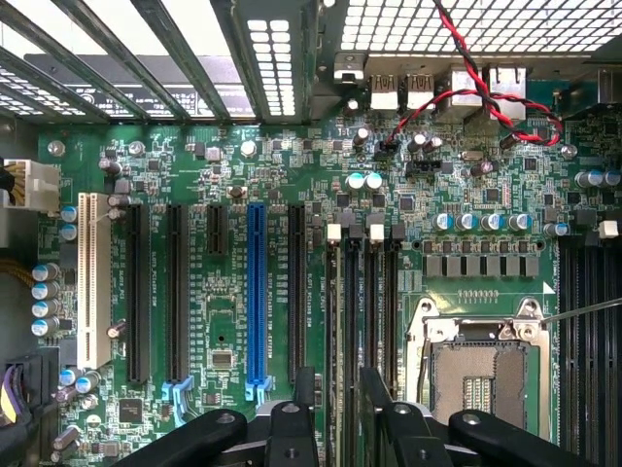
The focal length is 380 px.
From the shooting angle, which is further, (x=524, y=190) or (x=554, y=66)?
(x=524, y=190)

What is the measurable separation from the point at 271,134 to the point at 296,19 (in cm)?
9.8

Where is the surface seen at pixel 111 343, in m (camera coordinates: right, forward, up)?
(-0.105, 0.200, -0.056)

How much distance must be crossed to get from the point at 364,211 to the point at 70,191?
0.156 m

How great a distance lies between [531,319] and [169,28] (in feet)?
0.688

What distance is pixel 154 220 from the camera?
0.661 ft

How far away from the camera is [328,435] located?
200 millimetres

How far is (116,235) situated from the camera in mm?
201

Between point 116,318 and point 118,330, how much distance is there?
12mm

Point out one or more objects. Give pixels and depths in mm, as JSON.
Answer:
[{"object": "processor socket", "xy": [475, 375], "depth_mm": 202}]

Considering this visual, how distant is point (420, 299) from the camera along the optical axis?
203 millimetres

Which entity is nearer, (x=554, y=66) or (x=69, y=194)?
(x=554, y=66)

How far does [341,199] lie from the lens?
204 millimetres

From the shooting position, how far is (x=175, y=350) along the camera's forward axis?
0.199 metres

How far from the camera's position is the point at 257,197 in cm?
20.3

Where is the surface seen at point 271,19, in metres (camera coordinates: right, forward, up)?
(-0.011, 0.107, 0.062)

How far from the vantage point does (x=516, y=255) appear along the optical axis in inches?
8.05
